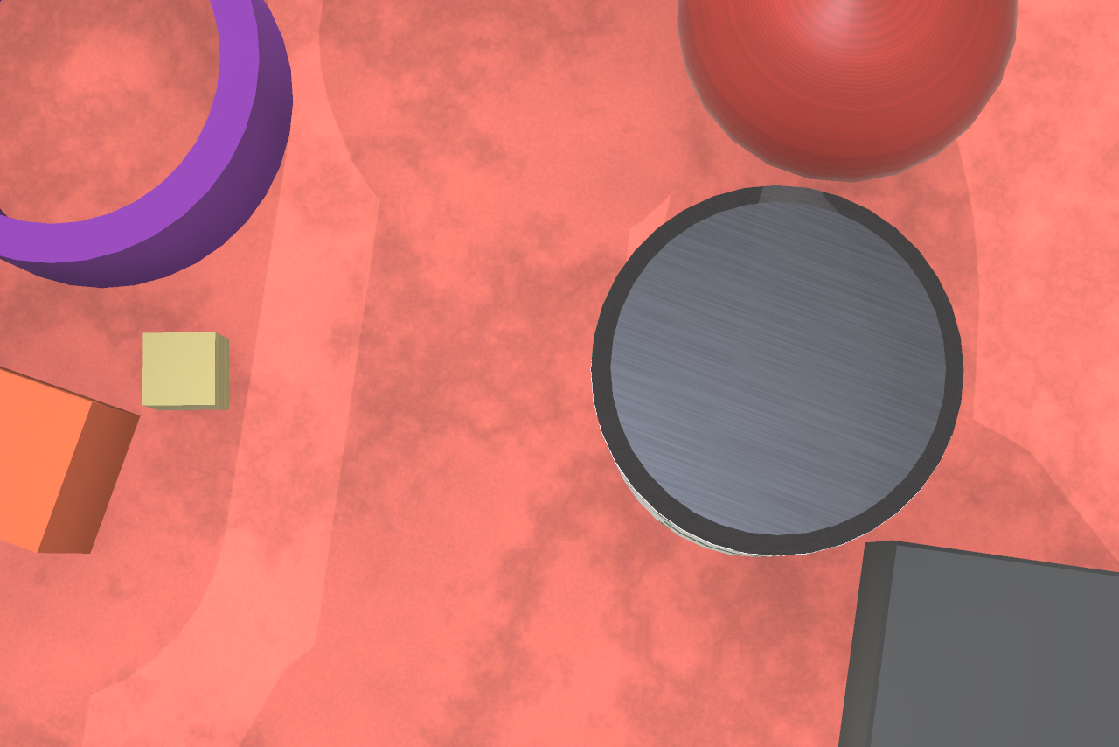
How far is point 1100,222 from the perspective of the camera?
559 mm

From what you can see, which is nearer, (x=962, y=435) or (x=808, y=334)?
(x=808, y=334)

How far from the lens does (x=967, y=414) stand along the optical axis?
55.7 cm

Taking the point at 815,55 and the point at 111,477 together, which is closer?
the point at 815,55

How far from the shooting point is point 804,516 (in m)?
0.447

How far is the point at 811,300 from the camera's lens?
1.478ft

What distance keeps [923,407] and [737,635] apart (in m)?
0.125

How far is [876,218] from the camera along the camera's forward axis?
1.492 feet

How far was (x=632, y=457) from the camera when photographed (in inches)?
17.73

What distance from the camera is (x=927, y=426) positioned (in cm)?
44.8

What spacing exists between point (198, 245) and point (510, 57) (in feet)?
0.298

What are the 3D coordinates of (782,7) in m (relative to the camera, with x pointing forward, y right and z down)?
(0.497, 0.049, -0.080)

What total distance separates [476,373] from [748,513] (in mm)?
132

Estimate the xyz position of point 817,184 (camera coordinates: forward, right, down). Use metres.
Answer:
(0.563, 0.064, -0.047)

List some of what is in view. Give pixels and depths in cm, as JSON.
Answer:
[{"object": "block", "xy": [185, 371], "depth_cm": 54.9}]

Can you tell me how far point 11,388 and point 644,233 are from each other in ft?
0.516

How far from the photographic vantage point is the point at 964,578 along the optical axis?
0.486 metres

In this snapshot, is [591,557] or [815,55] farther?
[591,557]
